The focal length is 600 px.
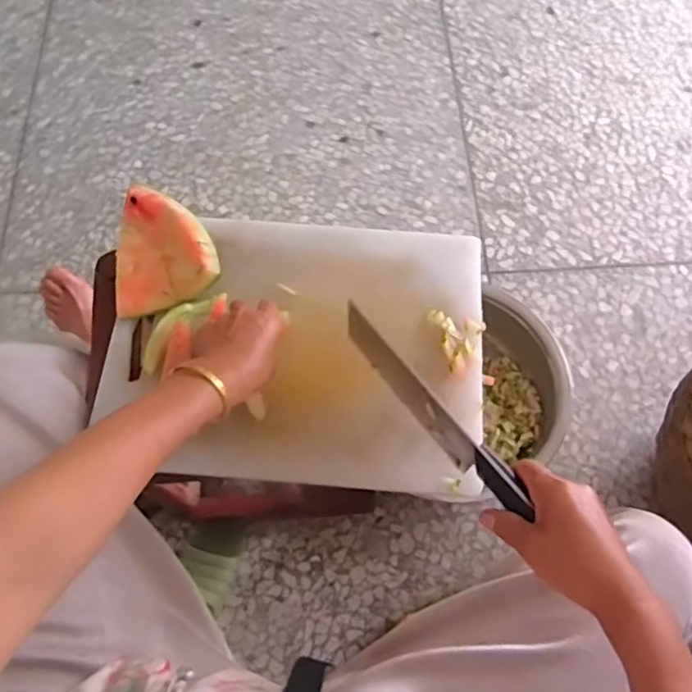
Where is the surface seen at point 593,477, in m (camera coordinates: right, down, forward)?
(0.412, 0.219, 1.003)

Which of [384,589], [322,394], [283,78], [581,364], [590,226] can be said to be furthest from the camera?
[283,78]

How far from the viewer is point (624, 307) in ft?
3.645

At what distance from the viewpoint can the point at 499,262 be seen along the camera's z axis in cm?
116.1

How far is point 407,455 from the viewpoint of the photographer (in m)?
0.577

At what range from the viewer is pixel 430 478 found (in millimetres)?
569

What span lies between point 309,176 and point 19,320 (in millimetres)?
618

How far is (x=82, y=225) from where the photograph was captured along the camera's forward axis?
118.9 cm

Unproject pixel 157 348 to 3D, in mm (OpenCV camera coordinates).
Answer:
(-191, 2, 611)

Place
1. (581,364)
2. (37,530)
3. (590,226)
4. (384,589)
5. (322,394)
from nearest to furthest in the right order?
1. (37,530)
2. (322,394)
3. (384,589)
4. (581,364)
5. (590,226)

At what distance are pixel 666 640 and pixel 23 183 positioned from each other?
133.6 centimetres

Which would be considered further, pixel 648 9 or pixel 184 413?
pixel 648 9

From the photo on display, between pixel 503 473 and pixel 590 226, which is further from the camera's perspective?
pixel 590 226

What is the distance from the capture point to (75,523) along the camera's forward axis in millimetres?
353

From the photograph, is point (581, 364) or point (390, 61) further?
point (390, 61)

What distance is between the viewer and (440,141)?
1.276 m

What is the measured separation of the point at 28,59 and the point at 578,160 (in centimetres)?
124.5

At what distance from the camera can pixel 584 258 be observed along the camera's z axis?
3.784 ft

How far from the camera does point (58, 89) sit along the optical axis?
133.8 centimetres

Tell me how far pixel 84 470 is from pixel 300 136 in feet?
3.459

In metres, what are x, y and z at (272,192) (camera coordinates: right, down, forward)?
(-0.150, -0.314, 1.229)

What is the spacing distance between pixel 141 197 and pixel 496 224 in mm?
759

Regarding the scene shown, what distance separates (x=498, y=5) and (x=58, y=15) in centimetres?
104.6
